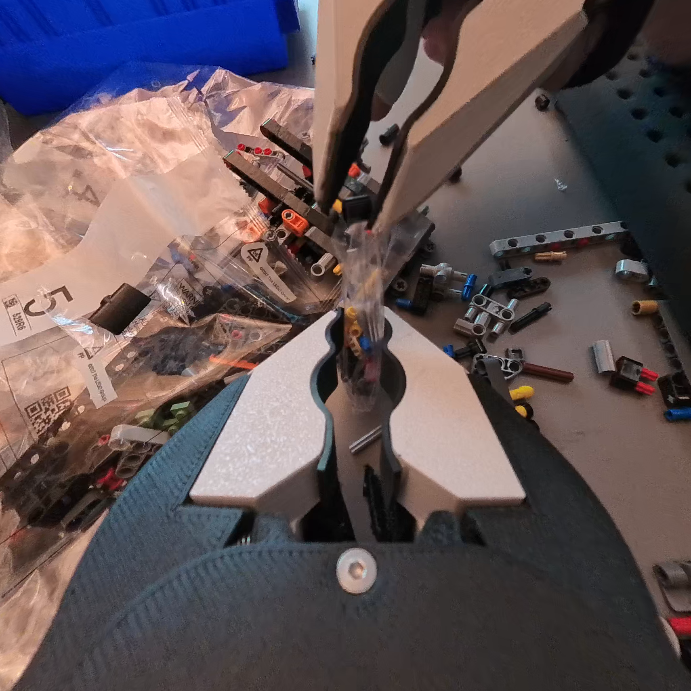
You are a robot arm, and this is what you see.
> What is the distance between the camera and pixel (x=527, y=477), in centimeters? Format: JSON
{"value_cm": 6.5}
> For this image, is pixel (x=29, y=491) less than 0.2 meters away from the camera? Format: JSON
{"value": true}
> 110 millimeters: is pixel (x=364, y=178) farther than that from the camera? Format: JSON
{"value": true}
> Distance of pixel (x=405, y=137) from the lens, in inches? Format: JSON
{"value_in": 3.1}
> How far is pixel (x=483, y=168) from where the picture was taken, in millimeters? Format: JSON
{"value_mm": 222}
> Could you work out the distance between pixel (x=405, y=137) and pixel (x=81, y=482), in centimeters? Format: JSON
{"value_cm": 17.5}
